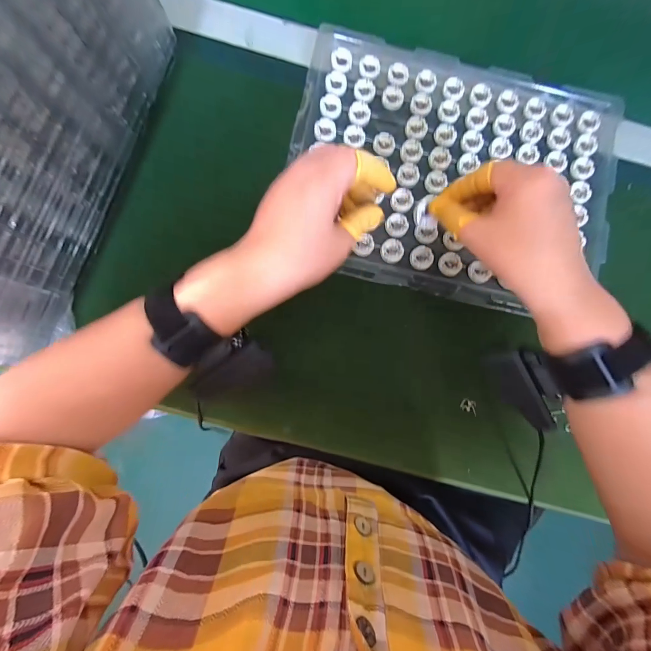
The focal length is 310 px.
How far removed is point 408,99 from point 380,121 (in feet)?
0.132

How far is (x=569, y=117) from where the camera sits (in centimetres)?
35.0

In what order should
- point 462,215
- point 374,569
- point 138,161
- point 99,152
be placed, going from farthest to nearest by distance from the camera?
point 138,161 → point 99,152 → point 462,215 → point 374,569

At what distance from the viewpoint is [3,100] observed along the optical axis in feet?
0.668

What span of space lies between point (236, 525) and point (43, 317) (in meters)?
0.239

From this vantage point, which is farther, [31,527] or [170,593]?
[170,593]

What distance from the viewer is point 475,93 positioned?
348 mm

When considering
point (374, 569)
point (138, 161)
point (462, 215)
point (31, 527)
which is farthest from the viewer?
point (138, 161)

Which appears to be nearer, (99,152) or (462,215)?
(462,215)

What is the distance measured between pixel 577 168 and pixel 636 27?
0.369 m

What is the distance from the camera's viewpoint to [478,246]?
0.229 meters

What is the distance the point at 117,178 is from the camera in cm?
30.3

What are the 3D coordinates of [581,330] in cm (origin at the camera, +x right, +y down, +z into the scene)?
(15.9, 0.3, 19.5)

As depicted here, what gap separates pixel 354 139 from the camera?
0.336 metres

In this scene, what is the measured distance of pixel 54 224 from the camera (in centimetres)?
25.6

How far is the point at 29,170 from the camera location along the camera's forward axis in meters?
0.227

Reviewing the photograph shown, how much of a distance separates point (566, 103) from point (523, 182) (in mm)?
259

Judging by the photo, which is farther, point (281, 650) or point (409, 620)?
point (409, 620)

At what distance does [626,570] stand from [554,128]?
1.341ft

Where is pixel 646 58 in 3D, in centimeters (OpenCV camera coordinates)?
(46.6, -38.8, 45.7)

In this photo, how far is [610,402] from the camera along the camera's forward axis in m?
0.194

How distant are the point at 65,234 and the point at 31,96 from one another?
3.80 inches

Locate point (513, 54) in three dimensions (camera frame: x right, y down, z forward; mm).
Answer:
(297, -427, 495)
